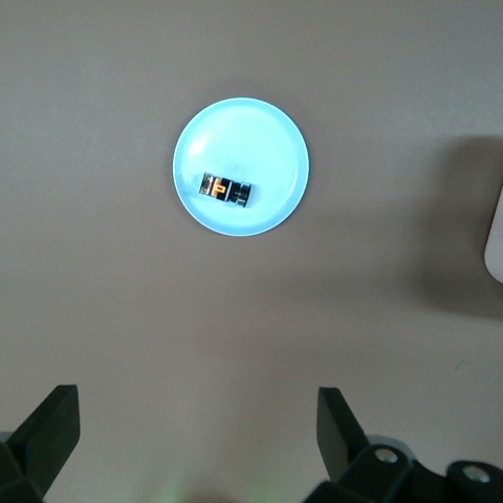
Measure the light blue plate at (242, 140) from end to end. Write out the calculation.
Actual size: about 18.6 cm
Edges: (241, 97), (241, 235)
Apparent size = 235 - 97 = 138 px
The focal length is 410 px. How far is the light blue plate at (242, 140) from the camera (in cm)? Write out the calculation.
Distance from the camera = focal length * actual size / apparent size = 410 * 18.6 / 138 = 55.3 cm
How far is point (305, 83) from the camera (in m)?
0.547
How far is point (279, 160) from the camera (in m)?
0.564
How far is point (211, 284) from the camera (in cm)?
61.1
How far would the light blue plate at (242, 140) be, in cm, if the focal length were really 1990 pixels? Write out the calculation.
Distance from the camera = focal length * actual size / apparent size = 1990 * 18.6 / 138 = 268.2 cm
